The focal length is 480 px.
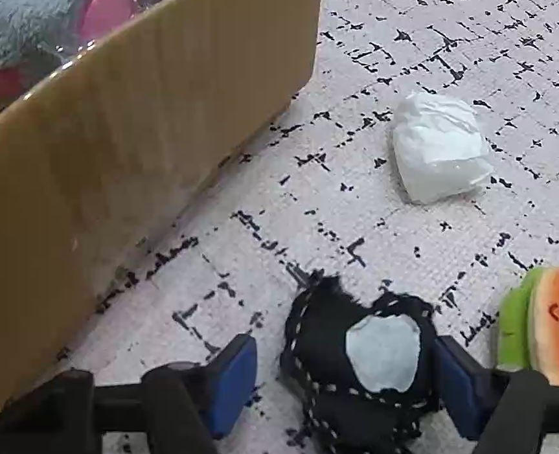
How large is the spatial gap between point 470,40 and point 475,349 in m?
0.21

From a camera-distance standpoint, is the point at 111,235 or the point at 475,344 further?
the point at 475,344

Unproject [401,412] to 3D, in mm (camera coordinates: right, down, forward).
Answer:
(35, 55, 132)

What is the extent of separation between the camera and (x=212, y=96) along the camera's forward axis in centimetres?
14.8

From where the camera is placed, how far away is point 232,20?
0.442 ft

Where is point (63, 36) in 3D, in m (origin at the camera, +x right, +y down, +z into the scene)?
(-0.088, -0.075, 0.168)

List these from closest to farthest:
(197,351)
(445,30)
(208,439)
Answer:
(208,439), (197,351), (445,30)

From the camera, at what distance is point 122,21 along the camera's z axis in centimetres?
19.0

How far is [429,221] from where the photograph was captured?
19.5 centimetres

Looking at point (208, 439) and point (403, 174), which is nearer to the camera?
point (208, 439)

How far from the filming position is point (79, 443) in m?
0.07

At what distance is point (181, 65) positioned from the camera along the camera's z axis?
0.414ft

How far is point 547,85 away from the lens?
0.858 ft

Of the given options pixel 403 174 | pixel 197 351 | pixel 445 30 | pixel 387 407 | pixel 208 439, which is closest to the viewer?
pixel 208 439

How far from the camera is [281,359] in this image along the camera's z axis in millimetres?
156

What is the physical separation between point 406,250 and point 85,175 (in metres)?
0.12

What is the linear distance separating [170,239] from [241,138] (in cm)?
4.7

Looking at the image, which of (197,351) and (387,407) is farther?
(197,351)

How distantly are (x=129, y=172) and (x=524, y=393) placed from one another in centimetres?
11.4

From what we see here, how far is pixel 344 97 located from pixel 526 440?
0.630 ft

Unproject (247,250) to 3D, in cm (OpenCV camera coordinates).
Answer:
(-1.2, 0.9, 18.1)

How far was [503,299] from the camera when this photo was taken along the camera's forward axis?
16.3 cm

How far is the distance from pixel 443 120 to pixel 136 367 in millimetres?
154
